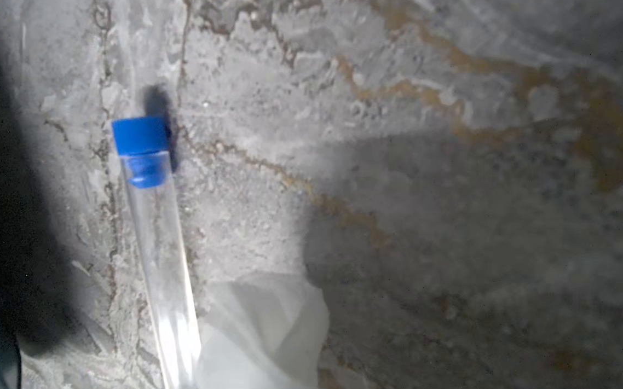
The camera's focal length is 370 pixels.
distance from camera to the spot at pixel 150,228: 13 centimeters
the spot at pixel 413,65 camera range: 8 centimeters
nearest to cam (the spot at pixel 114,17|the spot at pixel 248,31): the spot at pixel 248,31
